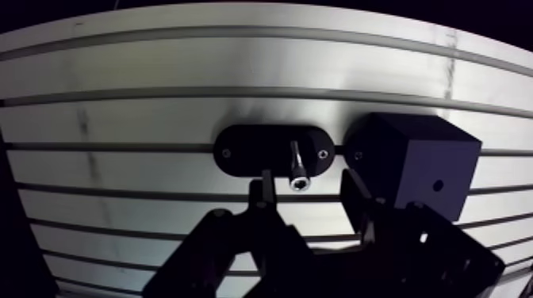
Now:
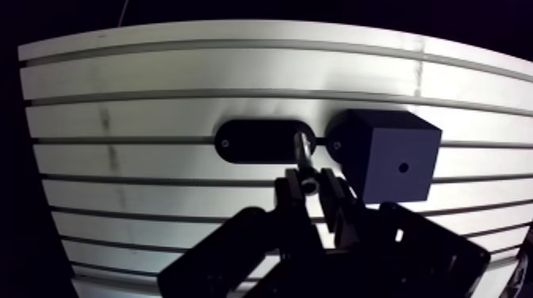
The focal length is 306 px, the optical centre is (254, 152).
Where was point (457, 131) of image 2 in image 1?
[486, 138]
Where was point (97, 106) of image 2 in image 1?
[74, 107]
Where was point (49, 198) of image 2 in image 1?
[27, 209]
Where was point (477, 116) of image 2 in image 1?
[507, 122]
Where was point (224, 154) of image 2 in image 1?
[223, 165]
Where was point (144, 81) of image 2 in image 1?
[128, 77]
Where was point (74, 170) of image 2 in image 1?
[52, 179]
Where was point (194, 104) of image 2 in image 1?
[188, 104]
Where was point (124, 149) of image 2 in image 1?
[106, 157]
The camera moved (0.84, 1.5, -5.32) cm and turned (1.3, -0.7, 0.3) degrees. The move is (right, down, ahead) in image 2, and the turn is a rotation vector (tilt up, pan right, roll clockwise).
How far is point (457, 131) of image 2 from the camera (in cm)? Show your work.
In image 1: (486, 138)
Lens distortion: too large to triangulate
Depth by eye ≈ 31.3 cm
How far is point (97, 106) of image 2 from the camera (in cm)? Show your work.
In image 1: (74, 107)
Lens distortion: too large to triangulate
Depth by eye ≈ 30.3 cm
